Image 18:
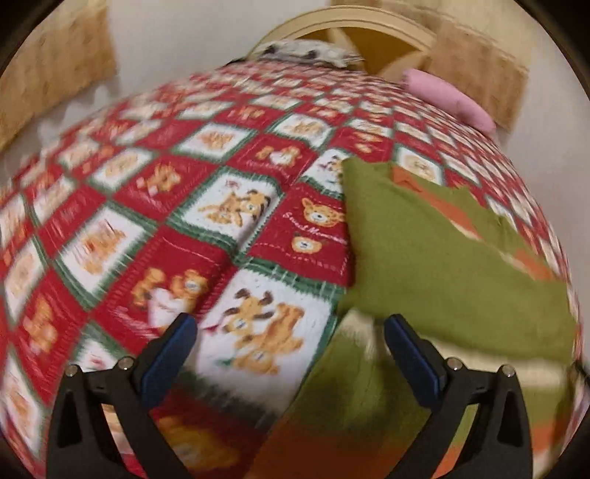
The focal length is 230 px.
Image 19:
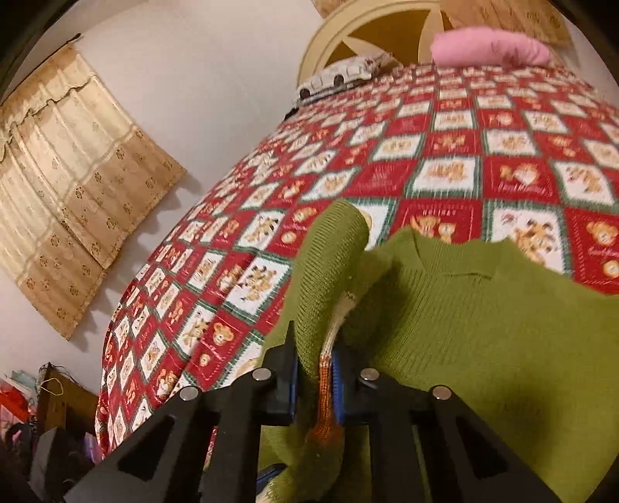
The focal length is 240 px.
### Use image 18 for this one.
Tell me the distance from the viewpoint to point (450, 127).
54.9 centimetres.

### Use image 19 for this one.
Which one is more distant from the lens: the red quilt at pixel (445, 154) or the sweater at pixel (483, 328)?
The red quilt.

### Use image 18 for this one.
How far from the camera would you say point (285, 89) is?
46.5 centimetres.

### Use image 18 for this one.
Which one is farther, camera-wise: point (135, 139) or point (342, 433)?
Point (135, 139).

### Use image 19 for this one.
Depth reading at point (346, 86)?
94.2 centimetres.

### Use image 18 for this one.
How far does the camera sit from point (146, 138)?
26.8 centimetres.

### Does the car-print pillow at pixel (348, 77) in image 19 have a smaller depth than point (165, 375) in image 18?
Nope.

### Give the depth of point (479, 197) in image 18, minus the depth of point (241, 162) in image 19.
-69.1 centimetres.

